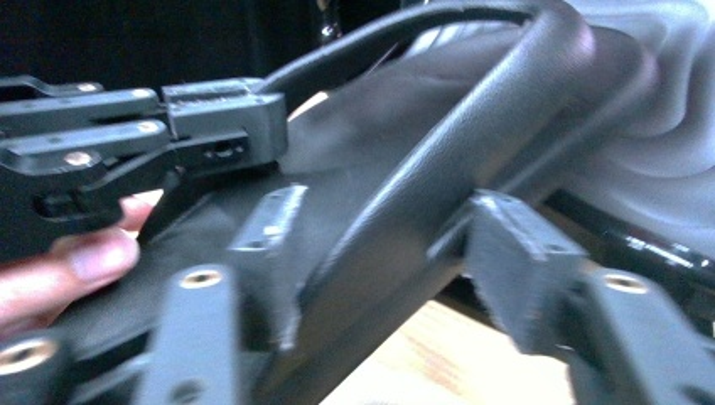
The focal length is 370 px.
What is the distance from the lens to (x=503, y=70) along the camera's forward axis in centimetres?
10.0

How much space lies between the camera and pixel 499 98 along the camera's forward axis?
97 millimetres

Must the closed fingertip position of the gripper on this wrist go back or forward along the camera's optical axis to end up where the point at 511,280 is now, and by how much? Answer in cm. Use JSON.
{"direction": "back", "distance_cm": 3.5}

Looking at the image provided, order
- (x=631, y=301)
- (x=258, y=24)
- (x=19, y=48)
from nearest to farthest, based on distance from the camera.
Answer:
1. (x=631, y=301)
2. (x=19, y=48)
3. (x=258, y=24)

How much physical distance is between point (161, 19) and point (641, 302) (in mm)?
1434

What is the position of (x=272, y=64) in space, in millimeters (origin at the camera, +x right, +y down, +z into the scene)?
(-341, -553, 1476)

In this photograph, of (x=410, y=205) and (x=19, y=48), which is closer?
(x=410, y=205)

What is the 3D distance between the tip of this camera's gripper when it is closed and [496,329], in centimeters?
18.7

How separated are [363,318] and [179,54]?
1.40m

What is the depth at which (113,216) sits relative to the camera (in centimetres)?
10.5

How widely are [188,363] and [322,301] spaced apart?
0.04m

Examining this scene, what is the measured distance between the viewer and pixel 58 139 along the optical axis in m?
0.10

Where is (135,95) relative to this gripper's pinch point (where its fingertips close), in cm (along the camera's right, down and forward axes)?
(-9.3, -4.7, 2.6)

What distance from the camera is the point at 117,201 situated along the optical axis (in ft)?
0.34

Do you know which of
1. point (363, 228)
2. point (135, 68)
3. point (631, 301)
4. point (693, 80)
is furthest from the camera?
point (135, 68)

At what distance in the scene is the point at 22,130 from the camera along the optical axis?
119 millimetres

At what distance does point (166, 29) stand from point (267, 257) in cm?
139.7

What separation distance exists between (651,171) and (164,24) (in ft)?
4.52

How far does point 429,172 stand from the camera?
91mm

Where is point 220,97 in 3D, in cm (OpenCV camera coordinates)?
(-4.6, -3.6, 12.4)

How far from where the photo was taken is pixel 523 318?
74 mm

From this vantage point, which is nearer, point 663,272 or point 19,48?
point 663,272

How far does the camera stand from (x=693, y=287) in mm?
157

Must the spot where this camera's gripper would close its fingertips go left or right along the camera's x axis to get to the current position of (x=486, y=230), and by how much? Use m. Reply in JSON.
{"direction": "right", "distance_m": 0.022}

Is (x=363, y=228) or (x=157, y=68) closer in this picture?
(x=363, y=228)

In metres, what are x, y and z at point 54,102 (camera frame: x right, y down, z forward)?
(-0.106, -0.035, 0.128)
